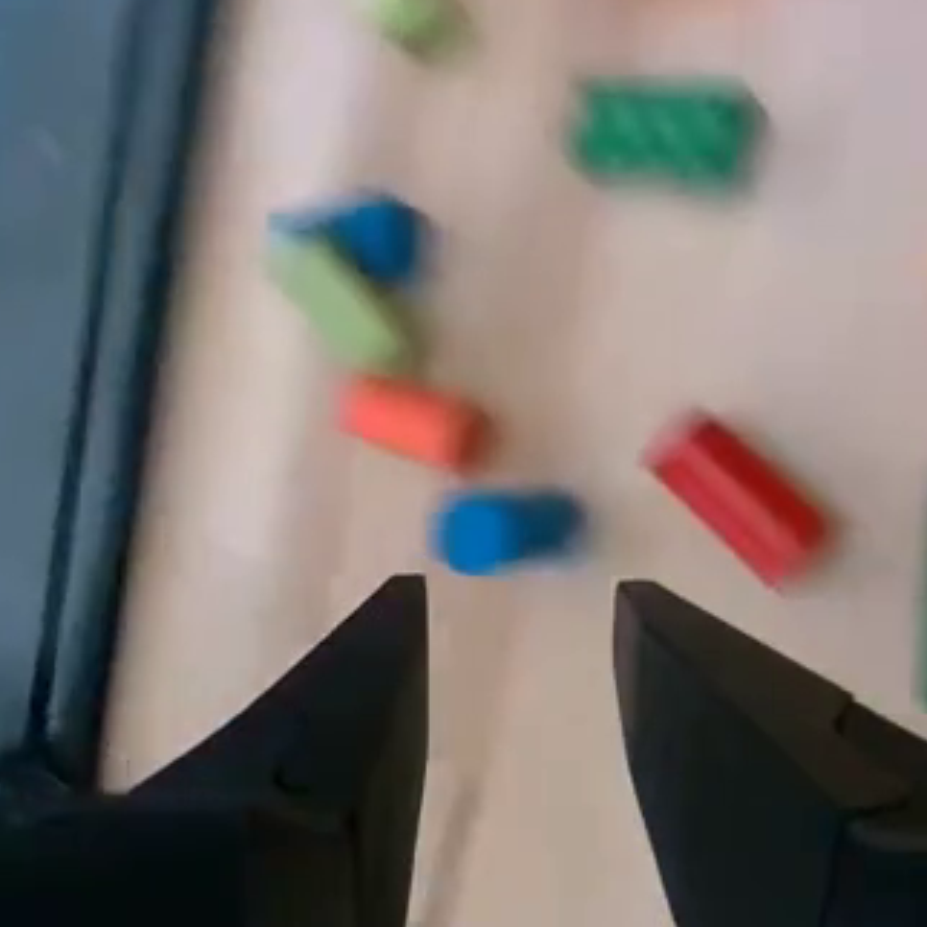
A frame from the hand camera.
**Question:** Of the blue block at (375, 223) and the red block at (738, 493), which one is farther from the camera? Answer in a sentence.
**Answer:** The blue block lies farther out.

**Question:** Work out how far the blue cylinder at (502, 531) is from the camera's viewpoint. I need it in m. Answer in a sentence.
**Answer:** The blue cylinder at (502, 531) sits about 0.314 metres away.

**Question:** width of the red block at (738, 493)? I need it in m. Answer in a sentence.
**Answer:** I'd put it at 0.028 metres.

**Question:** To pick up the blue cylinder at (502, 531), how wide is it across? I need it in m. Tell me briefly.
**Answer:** Something like 0.025 metres.

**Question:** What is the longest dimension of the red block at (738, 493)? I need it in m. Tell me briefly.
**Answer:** About 0.062 metres, I think.

